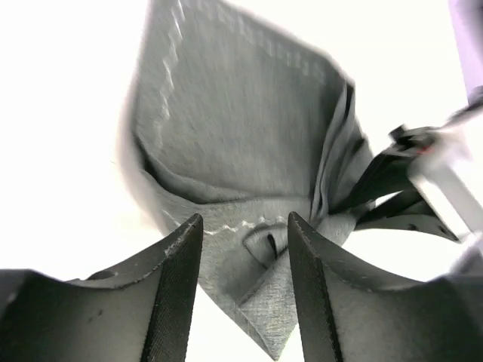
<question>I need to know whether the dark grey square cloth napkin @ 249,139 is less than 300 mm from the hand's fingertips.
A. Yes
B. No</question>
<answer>A</answer>
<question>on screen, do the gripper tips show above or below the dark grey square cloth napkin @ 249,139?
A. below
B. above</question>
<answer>A</answer>
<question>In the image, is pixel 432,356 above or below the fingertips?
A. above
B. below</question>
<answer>B</answer>
